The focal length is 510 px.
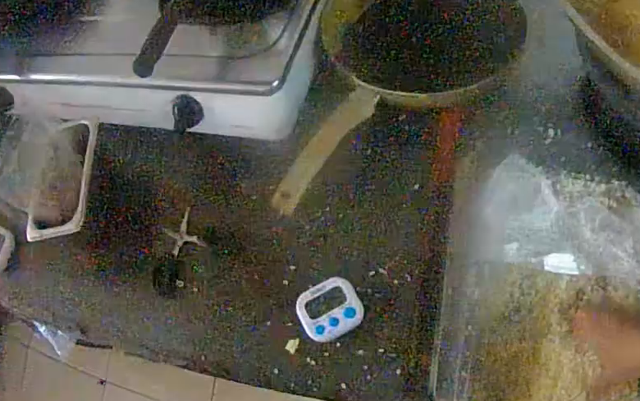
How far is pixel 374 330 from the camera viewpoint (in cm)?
54.2

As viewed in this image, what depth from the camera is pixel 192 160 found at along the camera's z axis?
0.632 metres

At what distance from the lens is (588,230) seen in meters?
0.518

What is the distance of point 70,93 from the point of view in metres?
0.655

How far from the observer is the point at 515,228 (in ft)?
1.767

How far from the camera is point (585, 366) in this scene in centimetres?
44.6

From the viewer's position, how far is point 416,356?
52.8 centimetres

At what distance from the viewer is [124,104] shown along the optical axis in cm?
63.5
